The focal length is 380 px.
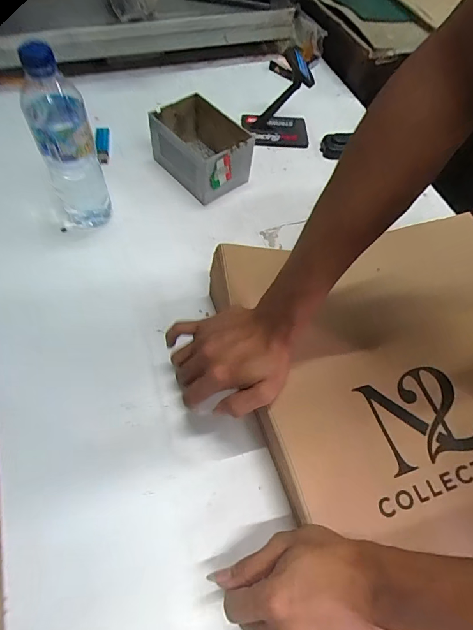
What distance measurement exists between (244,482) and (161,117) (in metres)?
0.528

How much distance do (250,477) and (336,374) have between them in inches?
5.81

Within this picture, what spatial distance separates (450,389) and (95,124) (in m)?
0.701

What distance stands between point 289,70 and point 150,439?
74.3cm

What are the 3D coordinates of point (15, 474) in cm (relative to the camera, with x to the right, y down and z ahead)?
(-22.0, 15.8, 38.3)

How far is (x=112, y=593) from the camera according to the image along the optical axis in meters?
0.343

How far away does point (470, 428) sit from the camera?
0.418 meters

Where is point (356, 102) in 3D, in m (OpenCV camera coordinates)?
(0.244, -0.433, 0.778)

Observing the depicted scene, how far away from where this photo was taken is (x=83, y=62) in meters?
0.685

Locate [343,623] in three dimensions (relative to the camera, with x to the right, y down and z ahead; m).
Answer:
(0.076, 0.220, 0.274)

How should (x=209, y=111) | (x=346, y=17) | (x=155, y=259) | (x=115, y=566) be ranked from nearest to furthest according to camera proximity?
(x=115, y=566), (x=155, y=259), (x=209, y=111), (x=346, y=17)

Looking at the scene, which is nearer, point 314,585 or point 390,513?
point 314,585

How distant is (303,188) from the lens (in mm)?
648

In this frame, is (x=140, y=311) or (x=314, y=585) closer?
(x=314, y=585)

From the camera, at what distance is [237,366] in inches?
14.51

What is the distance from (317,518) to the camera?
1.169 ft

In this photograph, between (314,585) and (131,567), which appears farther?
(131,567)

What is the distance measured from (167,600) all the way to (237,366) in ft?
0.719

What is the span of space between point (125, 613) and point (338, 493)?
218 millimetres

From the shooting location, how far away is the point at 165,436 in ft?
1.388

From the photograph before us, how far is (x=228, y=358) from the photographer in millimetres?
375

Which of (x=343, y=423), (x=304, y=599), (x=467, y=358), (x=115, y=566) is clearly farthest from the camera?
(x=467, y=358)

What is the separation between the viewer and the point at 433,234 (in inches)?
21.75
